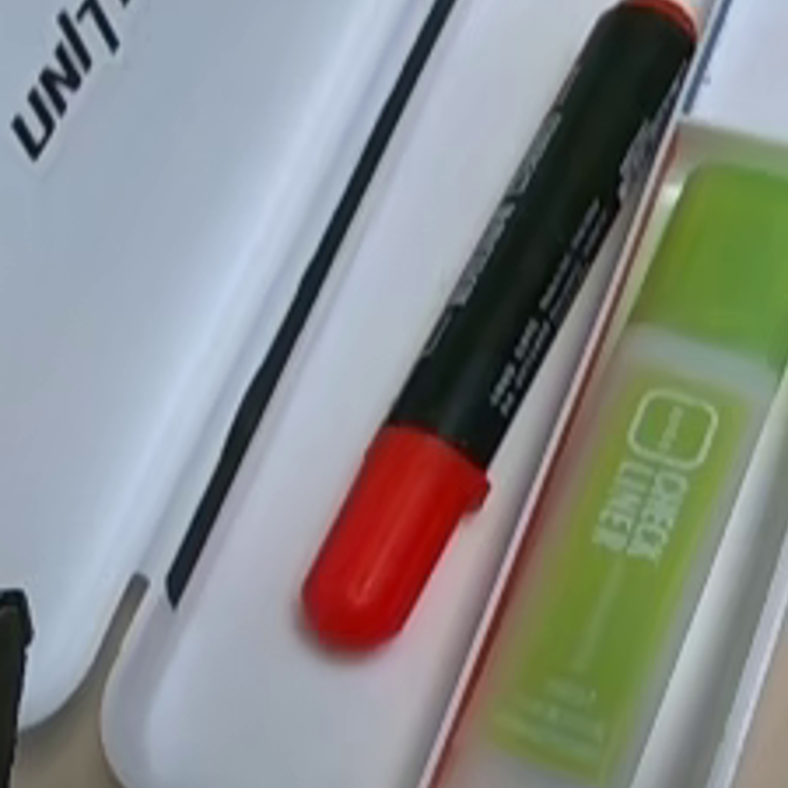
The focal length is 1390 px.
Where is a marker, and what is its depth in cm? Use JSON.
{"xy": [425, 478], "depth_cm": 20.4}
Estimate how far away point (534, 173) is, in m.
0.23
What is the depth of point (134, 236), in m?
0.20
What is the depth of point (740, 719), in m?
0.20
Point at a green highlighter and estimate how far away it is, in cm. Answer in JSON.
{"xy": [618, 558], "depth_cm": 19.9}
